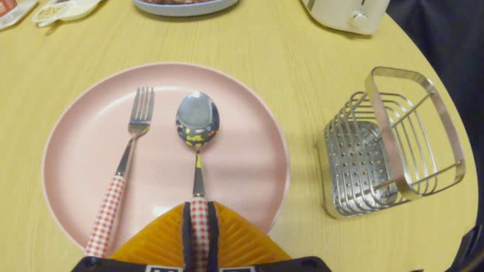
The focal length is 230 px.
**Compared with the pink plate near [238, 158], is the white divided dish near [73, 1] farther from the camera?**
yes

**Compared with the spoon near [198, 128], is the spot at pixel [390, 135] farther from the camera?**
no

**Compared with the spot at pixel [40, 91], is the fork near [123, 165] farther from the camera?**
no

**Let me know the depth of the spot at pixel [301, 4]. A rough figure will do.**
The spot at pixel [301, 4] sits about 36 cm away.

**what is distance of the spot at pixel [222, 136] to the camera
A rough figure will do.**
Roughly 20 cm from the viewpoint.

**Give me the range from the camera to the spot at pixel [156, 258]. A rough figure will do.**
Its depth is about 8 cm.

